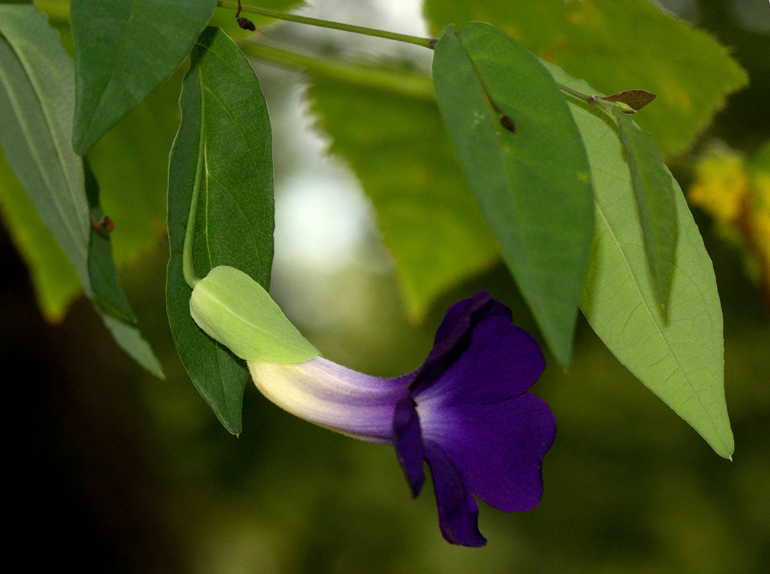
- Please determine how far apart the green stem @ (194, 212) and the purple petal lobe @ (495, 446) are. No need to be exact.
- ~6 cm
- If you stretched a string from the green bract @ (246, 319) straight to the dark green leaf @ (222, 206), how long would it be? No need to be exact.
- ~2 cm
- Estimate depth: the dark green leaf @ (222, 206). No need to be exact.
- ~16 cm
- how far away is the green bract from the camera in this shot
No need to be exact.
- ~16 cm
- Checking: how far is the green stem @ (194, 212) from my camera right now? No need to be exact.
- ~16 cm
- So how far away from us is the point at (79, 219) in this picture? No need to be exact.
- ~19 cm
- Depth ordering question: the purple petal lobe @ (495, 446) in front of the point at (540, 210) relative to the camera? Return a boolean.
- False
